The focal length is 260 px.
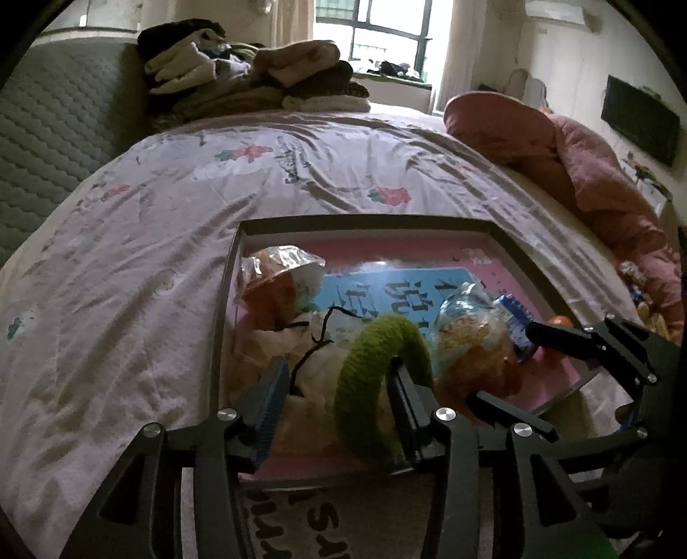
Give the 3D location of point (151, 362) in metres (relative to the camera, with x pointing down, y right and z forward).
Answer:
(0.049, -0.139, 0.156)

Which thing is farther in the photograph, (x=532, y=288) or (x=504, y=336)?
(x=532, y=288)

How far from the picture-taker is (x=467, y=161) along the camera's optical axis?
534 millimetres

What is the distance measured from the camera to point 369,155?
465 mm

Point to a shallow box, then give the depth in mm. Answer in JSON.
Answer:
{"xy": [503, 238], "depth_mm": 275}

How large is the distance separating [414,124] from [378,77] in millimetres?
1944

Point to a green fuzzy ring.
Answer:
[378,387]

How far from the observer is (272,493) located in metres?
0.114

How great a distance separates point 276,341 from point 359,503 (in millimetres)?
102

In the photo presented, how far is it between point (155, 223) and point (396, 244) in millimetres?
293

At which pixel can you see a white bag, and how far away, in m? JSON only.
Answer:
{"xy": [314, 370], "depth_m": 0.121}

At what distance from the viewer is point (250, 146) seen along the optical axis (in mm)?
456

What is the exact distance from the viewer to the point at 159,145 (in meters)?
0.498

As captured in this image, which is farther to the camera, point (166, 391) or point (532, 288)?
point (532, 288)

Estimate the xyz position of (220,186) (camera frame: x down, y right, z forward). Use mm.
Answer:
(-158, -173, 335)

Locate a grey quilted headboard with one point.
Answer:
(56, 142)

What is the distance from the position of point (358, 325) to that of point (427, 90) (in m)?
3.105

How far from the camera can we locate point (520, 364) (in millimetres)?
175

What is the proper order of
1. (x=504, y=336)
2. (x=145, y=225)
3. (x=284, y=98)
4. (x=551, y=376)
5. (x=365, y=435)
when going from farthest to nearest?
(x=284, y=98)
(x=145, y=225)
(x=551, y=376)
(x=504, y=336)
(x=365, y=435)

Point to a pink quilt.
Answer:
(601, 185)

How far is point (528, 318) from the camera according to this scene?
0.570ft

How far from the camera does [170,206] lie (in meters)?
0.295
